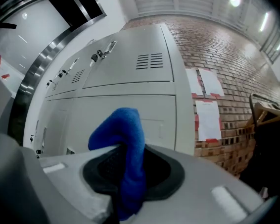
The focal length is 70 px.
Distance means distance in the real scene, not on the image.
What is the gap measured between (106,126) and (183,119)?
4.70 inches

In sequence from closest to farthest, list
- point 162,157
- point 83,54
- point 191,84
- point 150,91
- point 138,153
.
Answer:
point 162,157
point 138,153
point 150,91
point 83,54
point 191,84

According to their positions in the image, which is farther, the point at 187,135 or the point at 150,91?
the point at 150,91

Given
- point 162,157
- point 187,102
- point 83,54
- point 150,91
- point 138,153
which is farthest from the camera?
point 83,54

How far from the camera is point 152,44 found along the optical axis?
0.19 metres

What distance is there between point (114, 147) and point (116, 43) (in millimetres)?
400

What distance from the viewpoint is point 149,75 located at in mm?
153

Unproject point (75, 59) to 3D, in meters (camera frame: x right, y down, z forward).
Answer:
(-0.434, -0.351, 0.331)

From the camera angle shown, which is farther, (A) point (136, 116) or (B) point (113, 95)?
(B) point (113, 95)

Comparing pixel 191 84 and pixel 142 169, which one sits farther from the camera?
pixel 191 84

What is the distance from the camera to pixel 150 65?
0.529 ft

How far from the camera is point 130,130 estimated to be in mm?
95

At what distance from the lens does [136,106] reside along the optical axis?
5.39 inches

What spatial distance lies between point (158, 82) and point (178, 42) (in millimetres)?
1242

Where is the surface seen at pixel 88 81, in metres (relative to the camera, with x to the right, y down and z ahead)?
(-0.170, -0.098, 0.199)

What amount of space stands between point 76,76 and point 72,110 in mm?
173

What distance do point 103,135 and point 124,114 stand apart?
47mm

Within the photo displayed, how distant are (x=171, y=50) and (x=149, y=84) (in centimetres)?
13.7

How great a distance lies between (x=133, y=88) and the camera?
0.15m

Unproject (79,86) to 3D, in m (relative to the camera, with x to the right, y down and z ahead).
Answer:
(-0.210, -0.087, 0.203)

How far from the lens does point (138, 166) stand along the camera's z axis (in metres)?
0.09

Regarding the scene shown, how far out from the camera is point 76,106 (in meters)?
0.18

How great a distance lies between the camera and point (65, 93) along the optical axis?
219mm
